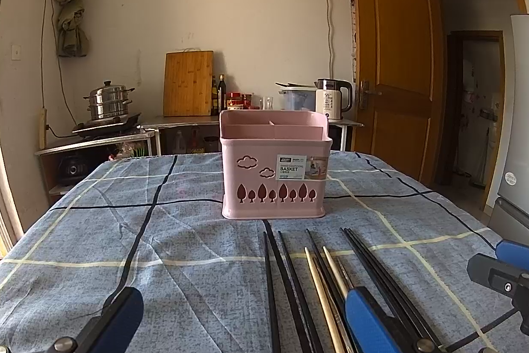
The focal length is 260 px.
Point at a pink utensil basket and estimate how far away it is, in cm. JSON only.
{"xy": [276, 153], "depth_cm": 31.9}
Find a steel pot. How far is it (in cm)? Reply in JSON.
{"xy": [110, 101], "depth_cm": 120.7}
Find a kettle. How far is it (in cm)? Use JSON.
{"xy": [328, 95], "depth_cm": 121.8}
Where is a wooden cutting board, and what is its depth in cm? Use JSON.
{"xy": [188, 70], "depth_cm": 143.1}
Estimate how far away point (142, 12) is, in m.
1.24
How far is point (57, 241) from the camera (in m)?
0.29
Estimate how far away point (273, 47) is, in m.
1.46
